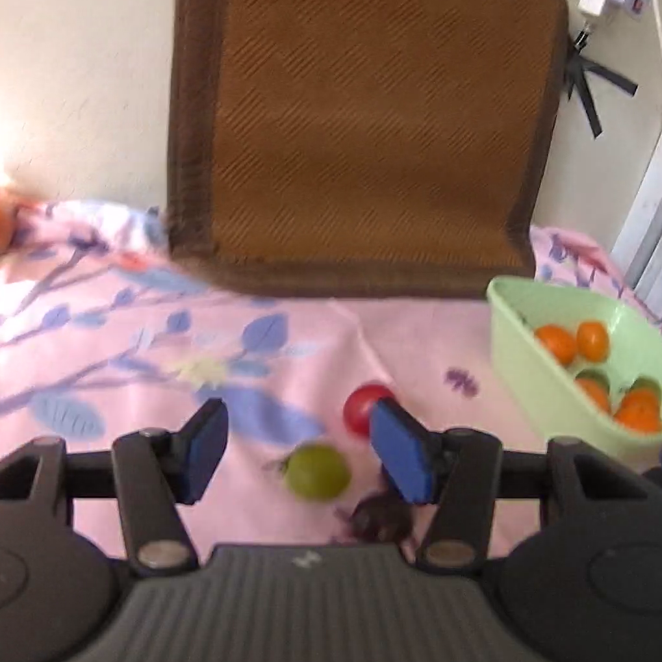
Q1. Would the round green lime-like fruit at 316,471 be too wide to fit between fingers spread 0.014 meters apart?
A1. Yes

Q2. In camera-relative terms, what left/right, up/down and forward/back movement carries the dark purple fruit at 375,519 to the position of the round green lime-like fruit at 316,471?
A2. Left: 0.024 meters / up: 0.017 meters / forward: 0.013 meters

